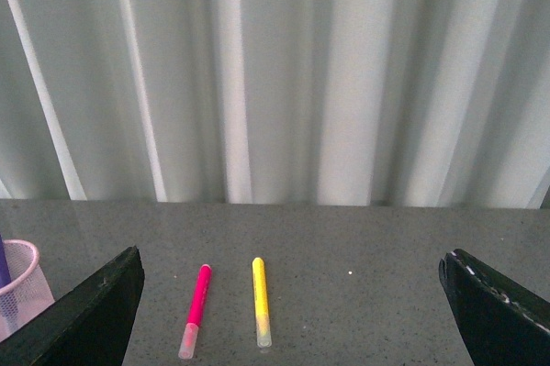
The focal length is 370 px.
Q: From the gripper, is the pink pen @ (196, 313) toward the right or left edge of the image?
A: left
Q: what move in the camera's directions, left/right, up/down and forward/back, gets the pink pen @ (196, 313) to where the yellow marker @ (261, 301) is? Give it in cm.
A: 8 to the right, then 1 up, then 2 forward
